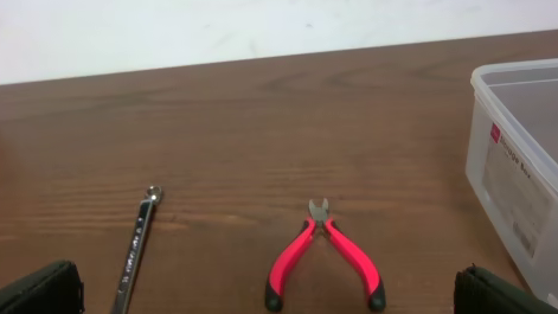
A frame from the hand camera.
Where along the depth axis is the wrench located at (127, 273), counting from the camera in inches?
Approx. 11.7 inches.
I need to know: is the spot at (360, 21) nearer the camera than the spot at (451, 166) is? (Y/N)
N.
Say the depth of the spot at (135, 83). I need it in inches.
Approx. 22.8 inches.
What distance separates the spot at (551, 7) from the camera in inches?
Approx. 21.7 inches.
